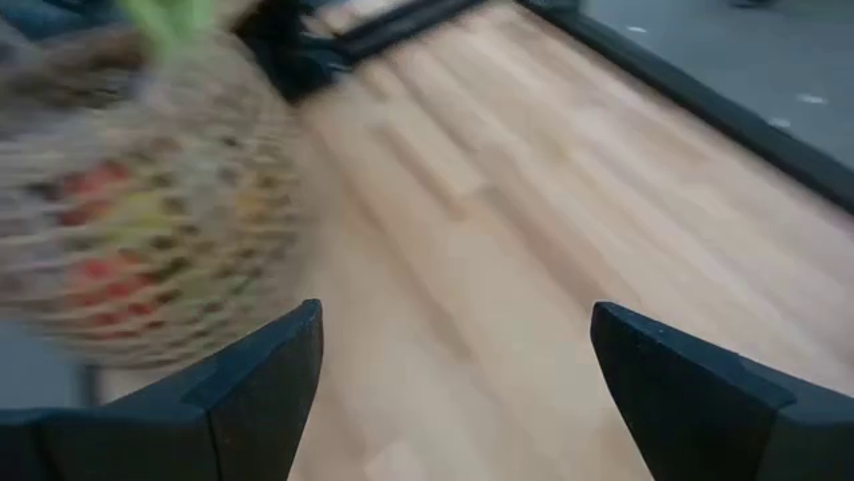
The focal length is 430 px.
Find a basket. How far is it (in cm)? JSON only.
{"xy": [155, 218], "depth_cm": 32.6}
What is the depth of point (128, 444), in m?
0.045
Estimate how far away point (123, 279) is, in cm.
33.1
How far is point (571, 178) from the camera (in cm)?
49.6
